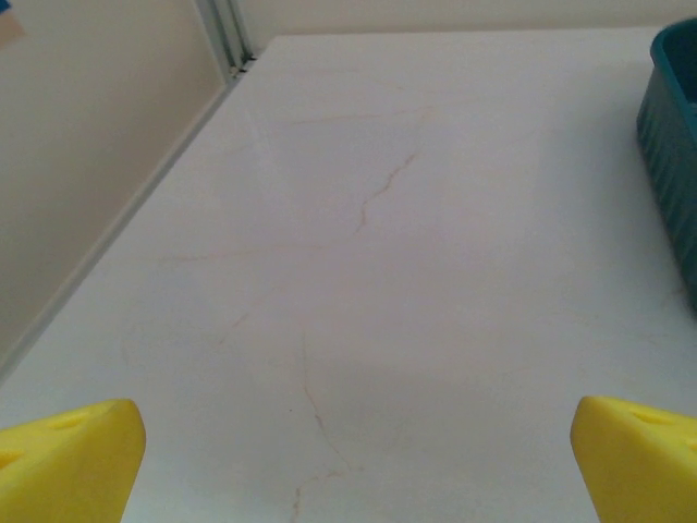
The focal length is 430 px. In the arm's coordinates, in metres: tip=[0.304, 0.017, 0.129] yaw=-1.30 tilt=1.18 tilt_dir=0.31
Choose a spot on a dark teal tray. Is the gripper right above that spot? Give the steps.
Dark teal tray: at (667, 122)
Spot straight below the gripper: below the image
Offset right in the image ≈ 0.180 m
Offset up in the image ≈ 0.190 m
Image right, in the arm's axes = (cos(yaw), sin(yaw)) = (cos(-1.30), sin(-1.30)) = (0.267, -0.964)
Image up, in the arm's axes = (-sin(yaw), cos(yaw)) = (0.964, 0.267)
Move = offset right × image right + offset up × image up = 0.180 × (0.267, -0.964) + 0.190 × (0.964, 0.267) = (0.231, -0.123) m
New position = tip + move = (0.304, 0.017) + (0.231, -0.123) = (0.535, -0.106) m
Distance to move = √(0.231² + (-0.123)²) = 0.262 m
Lined up (within 0.02 m)? 0.262 ≥ 0.02, so no
